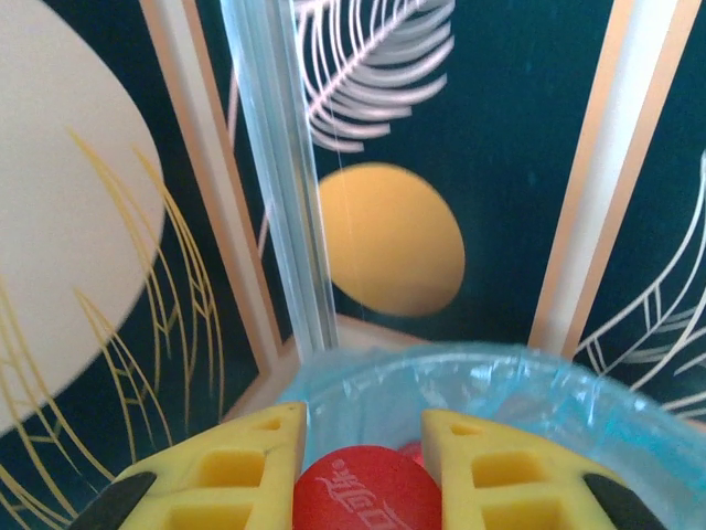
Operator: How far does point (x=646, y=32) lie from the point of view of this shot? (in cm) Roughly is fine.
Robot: 25 centimetres
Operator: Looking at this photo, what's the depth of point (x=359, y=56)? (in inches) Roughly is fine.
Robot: 13 inches
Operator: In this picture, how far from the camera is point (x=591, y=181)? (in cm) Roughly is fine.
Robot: 31 centimetres
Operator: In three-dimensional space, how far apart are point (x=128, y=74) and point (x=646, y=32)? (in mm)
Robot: 307 millimetres
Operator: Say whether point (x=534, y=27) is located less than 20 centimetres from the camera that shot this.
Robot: no
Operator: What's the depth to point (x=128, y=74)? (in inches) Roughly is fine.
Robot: 10 inches
